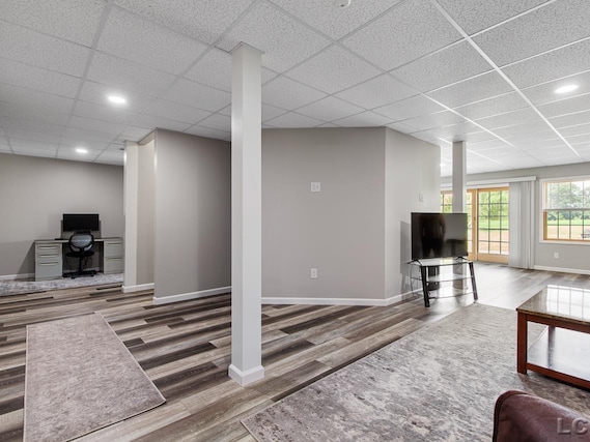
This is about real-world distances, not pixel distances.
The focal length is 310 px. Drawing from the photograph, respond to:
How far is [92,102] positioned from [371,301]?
13.5ft

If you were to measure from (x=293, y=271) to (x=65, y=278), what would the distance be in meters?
4.93

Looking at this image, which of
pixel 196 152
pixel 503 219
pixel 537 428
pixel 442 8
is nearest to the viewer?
pixel 537 428

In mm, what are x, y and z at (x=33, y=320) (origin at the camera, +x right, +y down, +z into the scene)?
(-3091, 1179, 3715)

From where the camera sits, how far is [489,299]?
457 centimetres

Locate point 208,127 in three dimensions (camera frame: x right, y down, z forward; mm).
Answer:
(-1203, -1306, 4367)

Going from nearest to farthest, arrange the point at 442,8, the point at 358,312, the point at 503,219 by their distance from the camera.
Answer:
1. the point at 442,8
2. the point at 358,312
3. the point at 503,219

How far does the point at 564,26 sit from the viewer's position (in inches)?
79.1

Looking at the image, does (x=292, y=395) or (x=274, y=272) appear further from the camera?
(x=274, y=272)

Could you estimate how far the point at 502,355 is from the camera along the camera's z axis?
107 inches

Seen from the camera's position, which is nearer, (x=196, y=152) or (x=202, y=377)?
(x=202, y=377)

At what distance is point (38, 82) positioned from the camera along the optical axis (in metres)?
2.88

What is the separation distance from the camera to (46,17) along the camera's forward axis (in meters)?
1.99

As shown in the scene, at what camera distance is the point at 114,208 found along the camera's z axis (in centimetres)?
741

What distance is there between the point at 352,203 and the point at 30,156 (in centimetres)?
671

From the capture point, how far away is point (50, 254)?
6160 mm

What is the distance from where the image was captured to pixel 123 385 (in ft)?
7.41

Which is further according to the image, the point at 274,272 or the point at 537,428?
the point at 274,272

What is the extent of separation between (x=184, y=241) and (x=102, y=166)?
13.5ft

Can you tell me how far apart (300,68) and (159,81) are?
1.32m

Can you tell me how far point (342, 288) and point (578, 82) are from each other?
3282 millimetres

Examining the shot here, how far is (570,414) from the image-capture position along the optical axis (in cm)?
70

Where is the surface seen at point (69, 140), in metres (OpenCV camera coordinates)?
(-3.64, -1.31, 5.07)
